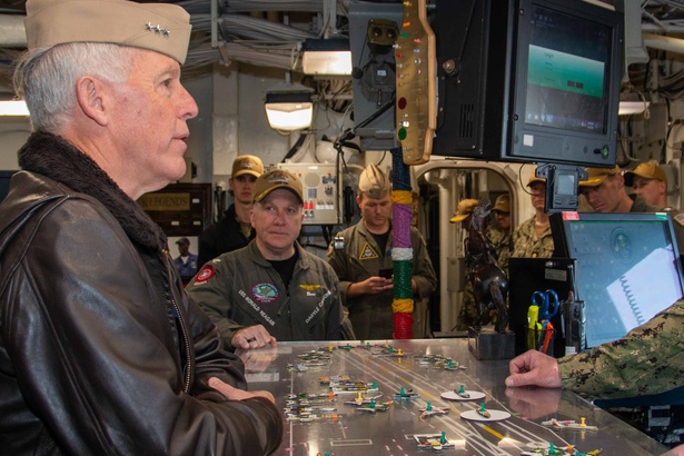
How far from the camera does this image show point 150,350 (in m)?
1.18

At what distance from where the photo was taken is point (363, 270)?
5241 mm

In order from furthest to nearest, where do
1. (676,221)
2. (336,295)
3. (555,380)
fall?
(676,221) > (336,295) > (555,380)

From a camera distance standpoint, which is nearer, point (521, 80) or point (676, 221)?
point (521, 80)

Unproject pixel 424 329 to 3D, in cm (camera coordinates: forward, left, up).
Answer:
(650, -73, -90)

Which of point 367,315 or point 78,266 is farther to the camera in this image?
point 367,315

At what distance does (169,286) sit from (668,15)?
4610 mm

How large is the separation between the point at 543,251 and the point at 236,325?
234 cm

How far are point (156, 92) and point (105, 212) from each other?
1.21 ft

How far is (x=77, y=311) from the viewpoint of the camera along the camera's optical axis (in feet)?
3.72

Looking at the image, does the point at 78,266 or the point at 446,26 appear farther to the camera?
the point at 446,26

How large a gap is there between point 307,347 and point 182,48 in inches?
61.8

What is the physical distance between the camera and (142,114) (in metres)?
1.50

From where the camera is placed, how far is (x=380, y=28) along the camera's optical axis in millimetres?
3145

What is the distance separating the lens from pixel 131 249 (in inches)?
49.7

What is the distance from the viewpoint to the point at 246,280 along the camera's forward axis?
3.42m

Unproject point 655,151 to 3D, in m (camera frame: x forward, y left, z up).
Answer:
(7.92, -3.39, 0.82)

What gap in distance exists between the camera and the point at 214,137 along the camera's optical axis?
27.4 ft

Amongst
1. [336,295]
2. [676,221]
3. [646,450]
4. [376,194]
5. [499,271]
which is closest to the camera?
[646,450]

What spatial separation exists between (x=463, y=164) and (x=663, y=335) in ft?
18.7

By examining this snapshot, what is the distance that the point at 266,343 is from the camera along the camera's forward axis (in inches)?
112

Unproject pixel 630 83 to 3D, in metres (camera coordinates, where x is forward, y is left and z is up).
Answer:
(7.48, -2.93, 1.46)

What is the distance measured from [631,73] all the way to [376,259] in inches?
153
